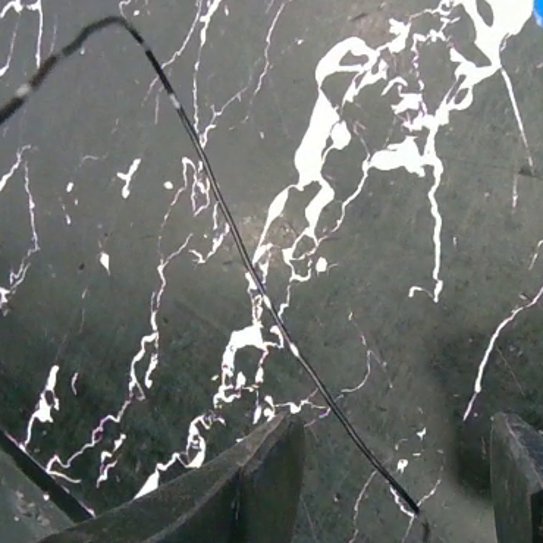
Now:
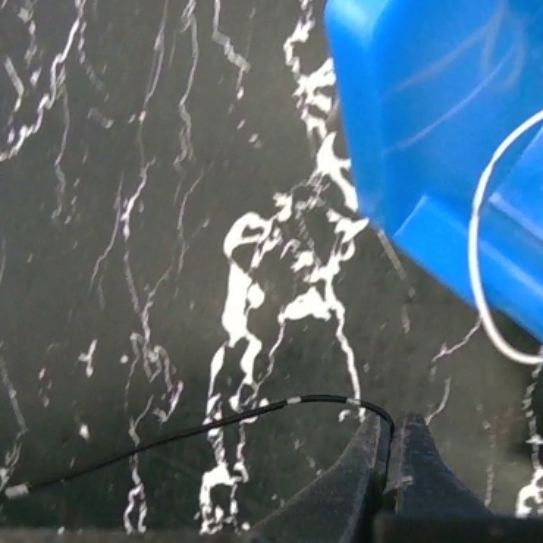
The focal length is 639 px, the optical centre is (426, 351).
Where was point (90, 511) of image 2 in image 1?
[93, 352]
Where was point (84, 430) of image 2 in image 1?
[105, 259]
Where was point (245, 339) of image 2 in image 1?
[317, 184]
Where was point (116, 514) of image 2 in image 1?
[122, 361]
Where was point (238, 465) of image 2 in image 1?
[275, 329]
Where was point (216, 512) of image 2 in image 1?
[238, 378]
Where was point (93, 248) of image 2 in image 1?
[159, 50]
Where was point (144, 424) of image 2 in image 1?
[176, 264]
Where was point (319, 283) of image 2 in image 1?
[420, 133]
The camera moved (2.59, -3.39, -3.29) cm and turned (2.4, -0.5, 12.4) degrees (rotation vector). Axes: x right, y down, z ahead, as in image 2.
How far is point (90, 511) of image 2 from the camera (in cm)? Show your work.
Match in image 1: (93, 352)
Lens distortion: small
Corrected for the turn = (93, 352) rotated by (-2.4, 0.5, -12.4) degrees = (110, 449)
Disparity in y = 449 - 511 = -62 px
Pixels from centre = 449 - 351 = 98 px
Depth = (focal length × move down - pixels from centre × move ahead) / disparity = (639 × (-3.39) - 98 × (-3.29)) / (-62) = (-2166.21 - (-322.42)) / (-62) = -1843.79 / (-62) = 29.7 cm
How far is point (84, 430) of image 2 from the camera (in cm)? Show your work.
Match in image 1: (105, 259)
Lens distortion: small
Corrected for the turn = (105, 259) rotated by (-2.4, 0.5, -12.4) degrees = (104, 356)
Disparity in y = 356 - 430 = -74 px
Pixels from centre = 356 - 351 = 5 px
Depth = (focal length × move down - pixels from centre × move ahead) / disparity = (639 × (-3.39) - 5 × (-3.29)) / (-74) = (-2166.21 - (-16.45)) / (-74) = -2149.76 / (-74) = 29.1 cm
